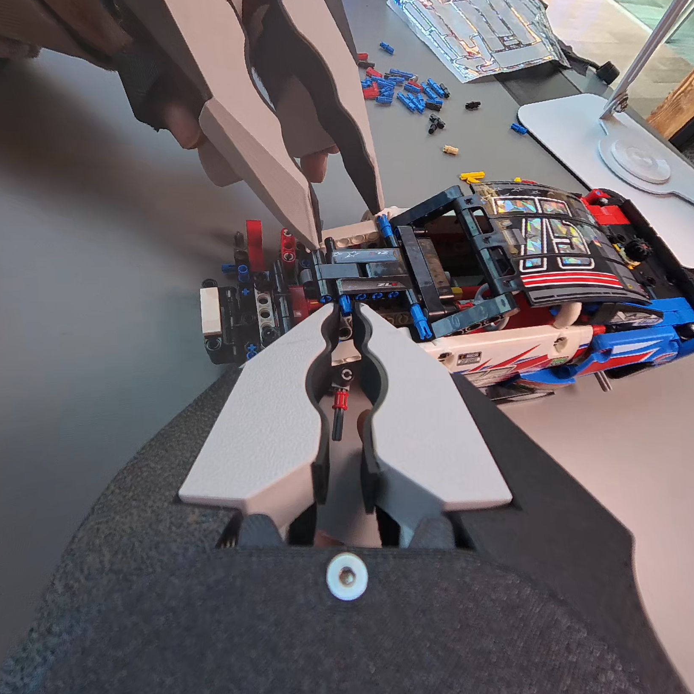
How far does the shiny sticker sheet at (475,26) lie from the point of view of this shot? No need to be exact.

The depth is 15in.

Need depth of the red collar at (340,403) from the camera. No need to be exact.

Maybe 6in.

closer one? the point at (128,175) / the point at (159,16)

the point at (159,16)

